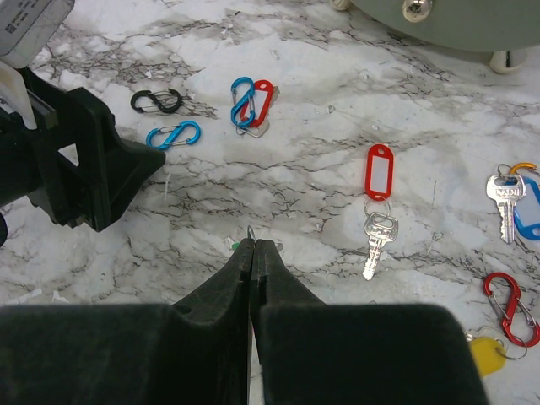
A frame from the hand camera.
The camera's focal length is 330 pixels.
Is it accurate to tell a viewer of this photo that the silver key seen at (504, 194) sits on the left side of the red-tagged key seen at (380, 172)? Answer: no
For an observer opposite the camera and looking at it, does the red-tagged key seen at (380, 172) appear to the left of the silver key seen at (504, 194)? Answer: no
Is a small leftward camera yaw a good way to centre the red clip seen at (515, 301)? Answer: no
